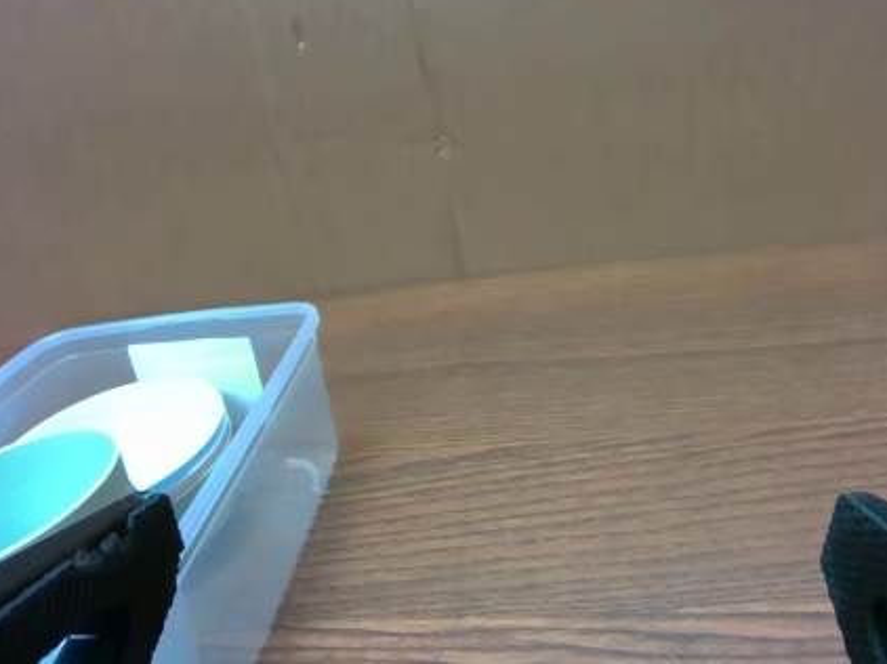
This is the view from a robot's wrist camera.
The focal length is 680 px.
Measure the sideways offset of the container at column 242, row 347 from the jaws.
=> left by 0.155 metres
How far does the container at column 242, row 347 lie from the point of view of this shot?
=> 0.417 metres
